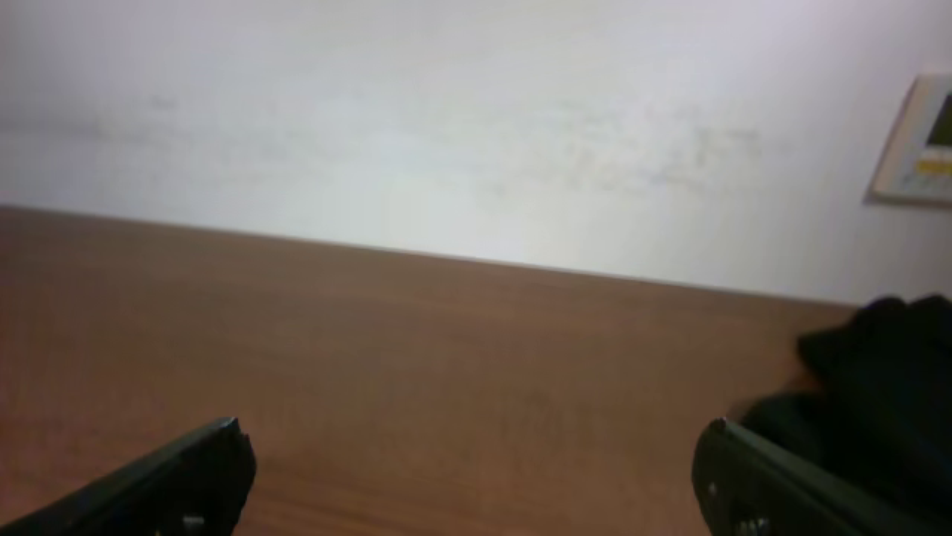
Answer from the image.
**Question:** what sideways move puts the gripper in line with the dark cloth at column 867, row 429, in cm?
**Answer:** Right by 26.5 cm

**Question:** How far does the arm still need to advance before the fingertips are even with the dark cloth, in cm?
**Answer:** Approximately 17.7 cm

